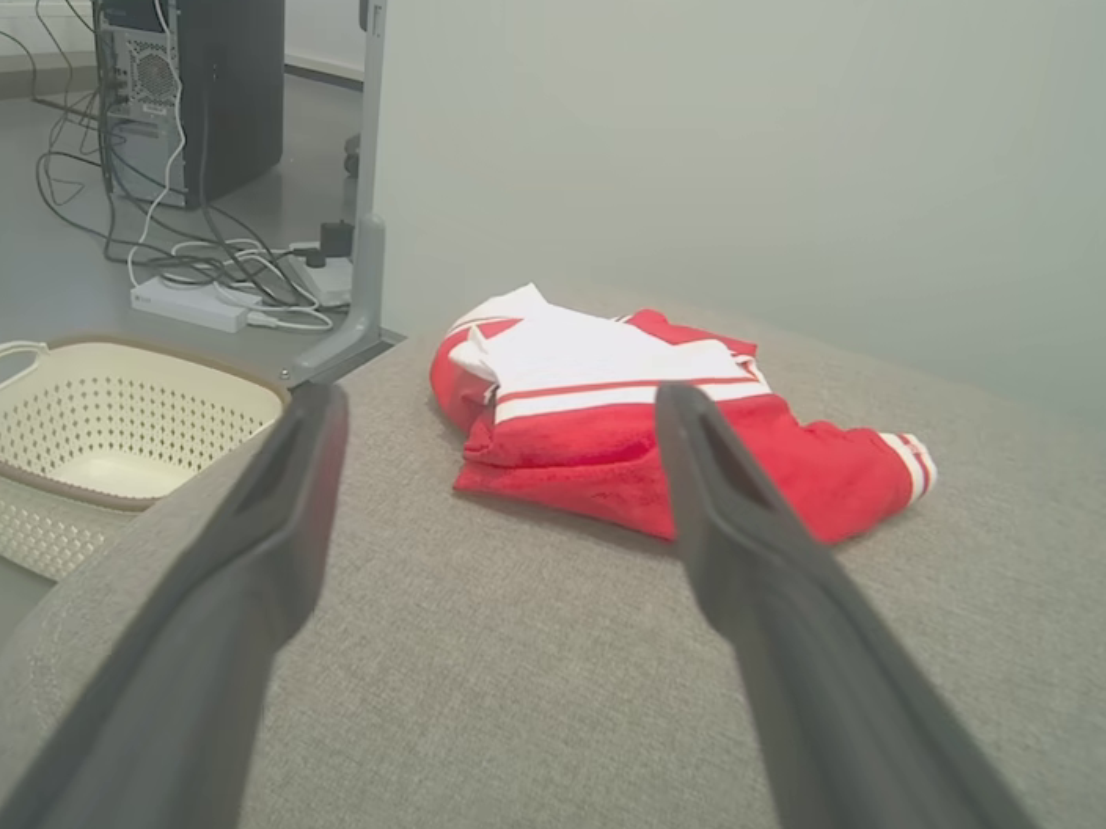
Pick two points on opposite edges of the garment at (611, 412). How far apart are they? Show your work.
True size ≈ 22.9 cm
Endpoints: (430, 370), (929, 488)
Size in pixels = √((929 − 430)² + (488 − 370)²) = 513 px
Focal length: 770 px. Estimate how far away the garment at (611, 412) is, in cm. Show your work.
Distance from the camera = focal length × true size / size in pixels = 770 × 22.9 / 513 = 34.4 cm
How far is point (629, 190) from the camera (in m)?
0.871
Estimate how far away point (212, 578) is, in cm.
7.0
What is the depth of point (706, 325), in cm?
53.1
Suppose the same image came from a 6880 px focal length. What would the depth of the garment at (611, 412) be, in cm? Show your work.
Distance from the camera = focal length × true size / size in pixels = 6880 × 22.9 / 513 = 307.1 cm
